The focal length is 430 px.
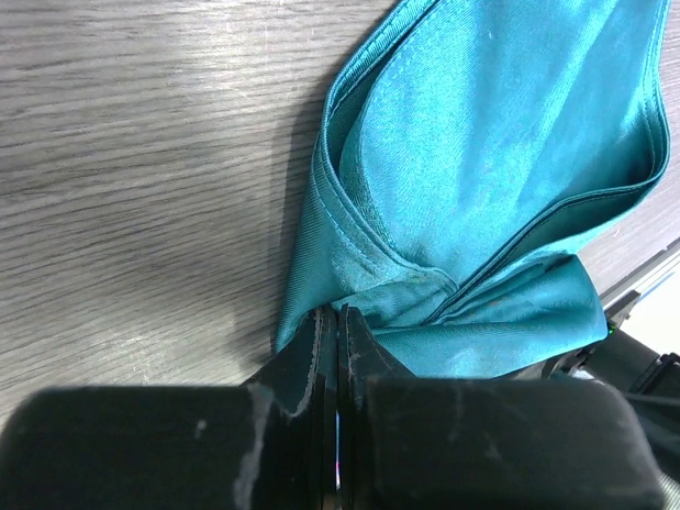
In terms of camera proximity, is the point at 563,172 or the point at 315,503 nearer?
the point at 315,503

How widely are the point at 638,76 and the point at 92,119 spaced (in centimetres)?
23.9

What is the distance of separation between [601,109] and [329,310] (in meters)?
0.17

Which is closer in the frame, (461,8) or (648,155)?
(461,8)

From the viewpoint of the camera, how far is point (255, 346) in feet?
0.47

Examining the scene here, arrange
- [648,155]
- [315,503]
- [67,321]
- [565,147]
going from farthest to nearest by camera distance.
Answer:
[648,155], [565,147], [67,321], [315,503]

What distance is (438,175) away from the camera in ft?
0.51

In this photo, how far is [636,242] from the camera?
407 millimetres

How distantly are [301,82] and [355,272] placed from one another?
62 millimetres

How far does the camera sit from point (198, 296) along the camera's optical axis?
4.66 inches

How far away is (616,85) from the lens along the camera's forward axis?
20.2 centimetres

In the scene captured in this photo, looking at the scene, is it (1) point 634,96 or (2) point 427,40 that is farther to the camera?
(1) point 634,96

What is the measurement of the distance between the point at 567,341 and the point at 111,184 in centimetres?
22.5

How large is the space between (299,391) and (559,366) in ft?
1.48

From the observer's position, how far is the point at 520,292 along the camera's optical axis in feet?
0.74

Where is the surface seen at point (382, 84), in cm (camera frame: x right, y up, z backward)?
(1.2, 4.7, -11.7)

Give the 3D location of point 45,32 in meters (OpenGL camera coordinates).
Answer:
(-0.048, 0.036, -0.070)

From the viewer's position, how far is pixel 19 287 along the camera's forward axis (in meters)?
0.09

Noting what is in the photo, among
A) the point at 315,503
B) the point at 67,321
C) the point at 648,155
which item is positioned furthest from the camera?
the point at 648,155

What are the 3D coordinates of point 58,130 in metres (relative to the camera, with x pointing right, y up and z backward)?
(-0.051, 0.023, -0.078)

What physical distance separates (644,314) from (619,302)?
21.1cm

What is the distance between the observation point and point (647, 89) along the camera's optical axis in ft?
0.71

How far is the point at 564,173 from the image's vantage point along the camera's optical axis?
218 millimetres
